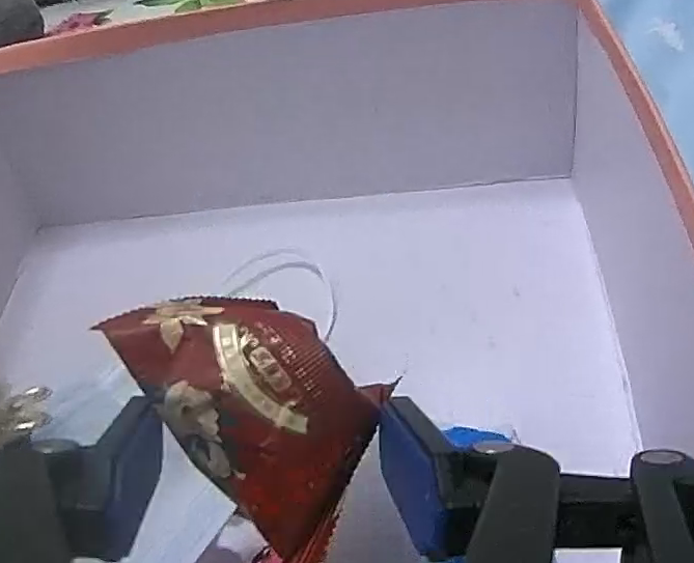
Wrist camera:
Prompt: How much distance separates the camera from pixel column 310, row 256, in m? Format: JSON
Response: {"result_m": 0.374}

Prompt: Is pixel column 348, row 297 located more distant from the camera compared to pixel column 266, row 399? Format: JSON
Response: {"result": true}

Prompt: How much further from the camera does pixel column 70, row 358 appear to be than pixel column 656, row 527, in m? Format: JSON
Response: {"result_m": 0.276}

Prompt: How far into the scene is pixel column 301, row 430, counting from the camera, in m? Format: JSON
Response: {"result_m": 0.138}

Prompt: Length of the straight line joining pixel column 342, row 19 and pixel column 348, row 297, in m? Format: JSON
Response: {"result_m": 0.125}

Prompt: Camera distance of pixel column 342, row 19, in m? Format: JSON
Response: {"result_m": 0.322}

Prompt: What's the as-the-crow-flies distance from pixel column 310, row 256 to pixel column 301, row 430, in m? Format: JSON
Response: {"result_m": 0.239}

